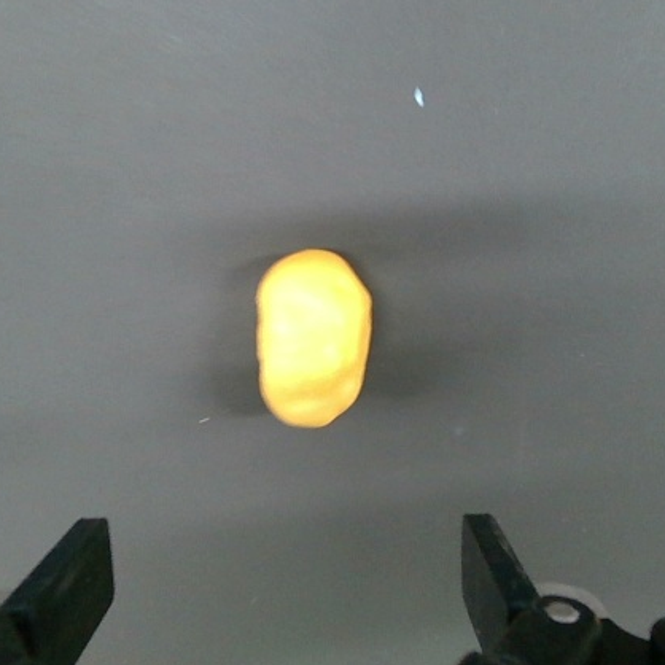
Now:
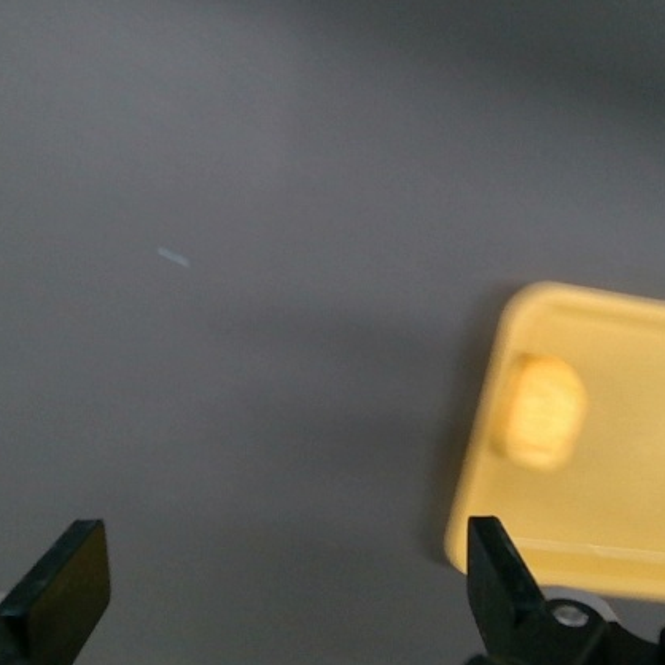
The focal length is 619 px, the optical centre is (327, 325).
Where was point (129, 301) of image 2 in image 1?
[379, 181]
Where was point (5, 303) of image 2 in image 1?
[213, 229]
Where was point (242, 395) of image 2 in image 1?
[548, 273]
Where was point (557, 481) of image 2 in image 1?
out of view
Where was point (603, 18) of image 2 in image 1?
out of view
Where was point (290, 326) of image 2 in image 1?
[601, 159]
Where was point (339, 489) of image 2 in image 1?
out of view
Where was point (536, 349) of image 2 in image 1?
out of view
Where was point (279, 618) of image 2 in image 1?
[621, 541]
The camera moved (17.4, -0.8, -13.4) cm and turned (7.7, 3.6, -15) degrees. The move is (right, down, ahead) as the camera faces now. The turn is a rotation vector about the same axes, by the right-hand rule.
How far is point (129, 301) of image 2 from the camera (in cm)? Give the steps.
Same point in image 1: (379, 181)
Lens distortion: small
Without the rotation = (379, 181) rotated by (-7.7, -3.6, 15) degrees = (364, 279)
Shift in x = 364 - 129 = 235 px
Pixels from centre = 364 - 327 = 37 px
Depth = (focal length · move right - pixels from centre · move ahead) / shift = (619 · 17.4 - 37 · (-13.4)) / 235 = (10770.6 - (-495.8)) / 235 = 11266.4 / 235 = 47.9 cm
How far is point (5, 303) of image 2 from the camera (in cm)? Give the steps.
Same point in image 1: (213, 229)
Lens distortion: small
Without the rotation = (213, 229) rotated by (-7.7, -3.6, 15) degrees = (193, 280)
Shift in x = 193 - 5 = 188 px
Pixels from centre = 193 - 327 = -134 px
Depth = (focal length · move right - pixels from centre · move ahead) / shift = (619 · 17.4 - (-134) · (-13.4)) / 188 = (10770.6 - 1795.6) / 188 = 8975 / 188 = 47.7 cm
